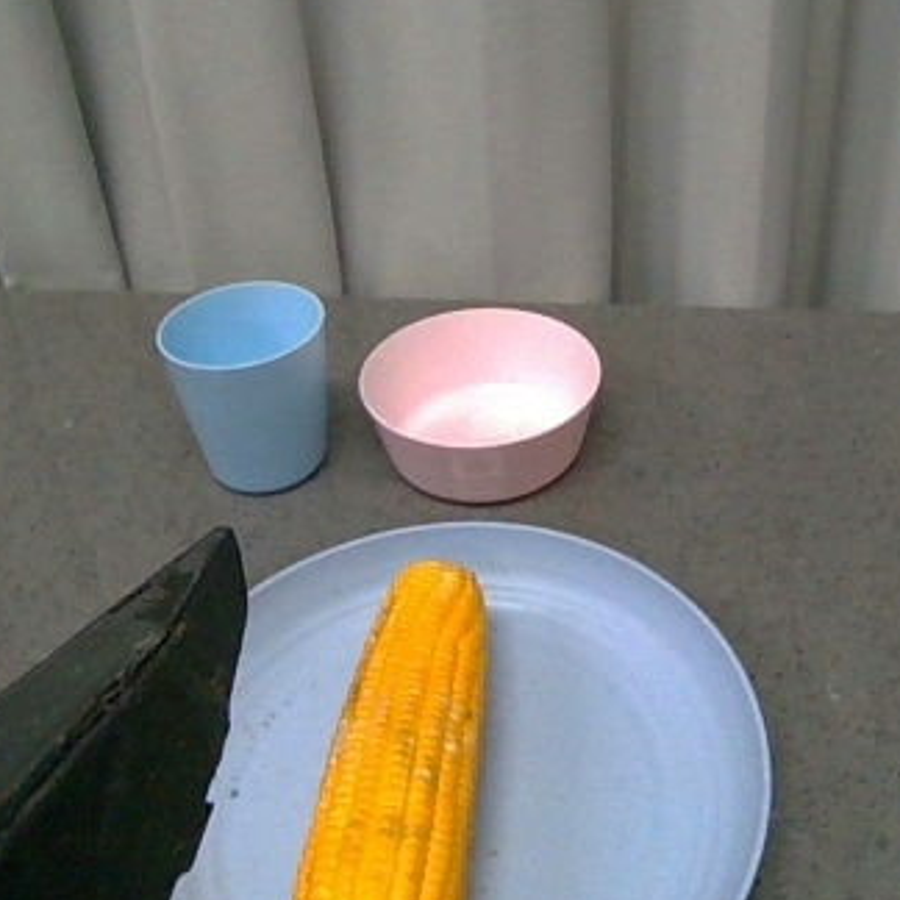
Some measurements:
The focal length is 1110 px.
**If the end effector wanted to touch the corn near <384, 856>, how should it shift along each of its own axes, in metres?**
0.067 metres left, 0.227 metres down, 0.120 metres forward.

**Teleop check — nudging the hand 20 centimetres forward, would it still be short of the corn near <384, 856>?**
No.

